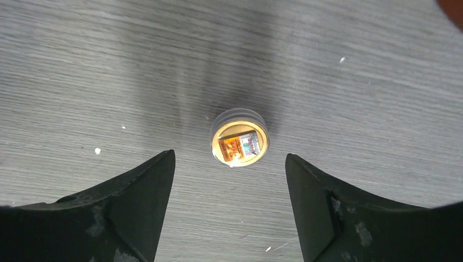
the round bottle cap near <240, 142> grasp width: 3.6 centimetres
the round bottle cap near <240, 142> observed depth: 15.2 centimetres
